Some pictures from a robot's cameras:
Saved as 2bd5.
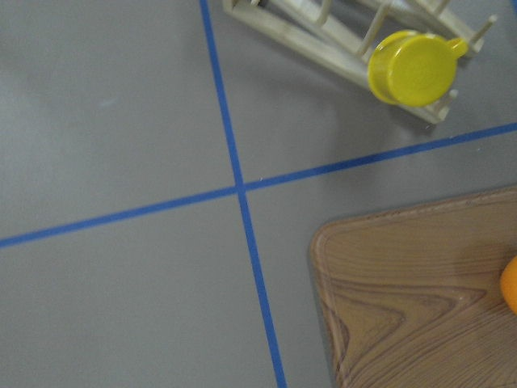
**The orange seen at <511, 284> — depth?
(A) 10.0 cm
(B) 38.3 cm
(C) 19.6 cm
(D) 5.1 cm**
(B) 38.3 cm

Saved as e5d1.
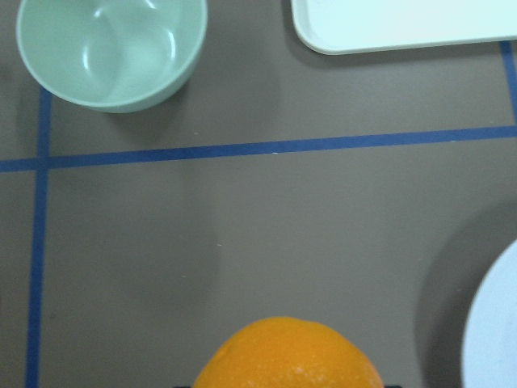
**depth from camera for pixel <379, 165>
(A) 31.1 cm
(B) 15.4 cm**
(A) 31.1 cm

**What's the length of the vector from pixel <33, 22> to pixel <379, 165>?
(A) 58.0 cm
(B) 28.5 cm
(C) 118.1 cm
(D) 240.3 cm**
(B) 28.5 cm

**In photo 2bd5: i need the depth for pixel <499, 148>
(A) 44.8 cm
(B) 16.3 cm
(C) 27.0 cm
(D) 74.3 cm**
(A) 44.8 cm

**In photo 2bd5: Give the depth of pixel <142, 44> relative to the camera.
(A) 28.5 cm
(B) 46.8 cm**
(B) 46.8 cm

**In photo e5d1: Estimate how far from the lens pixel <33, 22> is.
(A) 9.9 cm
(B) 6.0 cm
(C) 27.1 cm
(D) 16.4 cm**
(C) 27.1 cm

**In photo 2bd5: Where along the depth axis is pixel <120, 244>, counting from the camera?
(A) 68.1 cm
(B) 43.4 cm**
(B) 43.4 cm

